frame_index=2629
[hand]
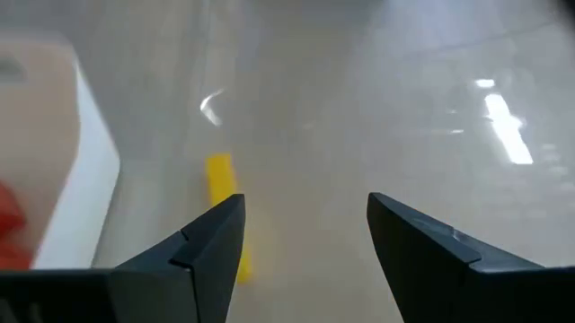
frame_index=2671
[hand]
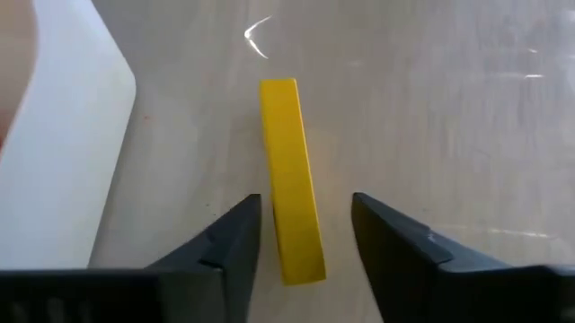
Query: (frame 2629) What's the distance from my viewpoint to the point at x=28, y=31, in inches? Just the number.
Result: 9.1
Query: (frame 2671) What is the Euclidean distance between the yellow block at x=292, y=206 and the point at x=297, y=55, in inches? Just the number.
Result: 3.1
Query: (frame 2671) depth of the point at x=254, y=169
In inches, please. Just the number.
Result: 4.9
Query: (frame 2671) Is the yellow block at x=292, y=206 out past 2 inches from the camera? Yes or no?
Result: Yes.
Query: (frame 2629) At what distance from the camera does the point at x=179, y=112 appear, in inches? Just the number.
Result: 8.6
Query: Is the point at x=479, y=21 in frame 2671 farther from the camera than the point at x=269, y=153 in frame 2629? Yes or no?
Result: No.
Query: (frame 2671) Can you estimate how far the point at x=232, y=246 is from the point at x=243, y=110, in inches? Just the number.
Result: 3.0
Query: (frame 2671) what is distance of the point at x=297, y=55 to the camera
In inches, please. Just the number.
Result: 5.5
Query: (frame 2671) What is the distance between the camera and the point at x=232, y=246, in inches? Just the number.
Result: 2.6
